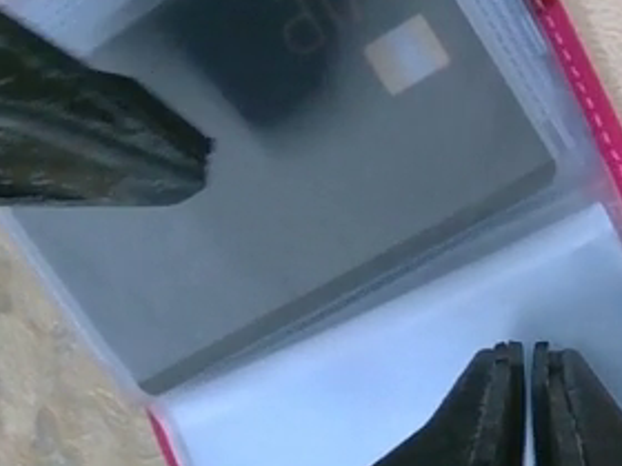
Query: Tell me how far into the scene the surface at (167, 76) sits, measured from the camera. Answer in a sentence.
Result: I'd estimate 0.162m.
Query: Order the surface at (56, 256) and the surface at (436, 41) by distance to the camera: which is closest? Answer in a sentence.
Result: That would be the surface at (436, 41).
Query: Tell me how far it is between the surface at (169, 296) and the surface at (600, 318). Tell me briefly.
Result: Around 0.072m.
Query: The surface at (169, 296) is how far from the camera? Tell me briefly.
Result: 0.171m.
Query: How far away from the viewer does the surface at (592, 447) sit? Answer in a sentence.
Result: That's 0.095m.
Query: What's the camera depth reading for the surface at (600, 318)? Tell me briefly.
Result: Around 0.147m.
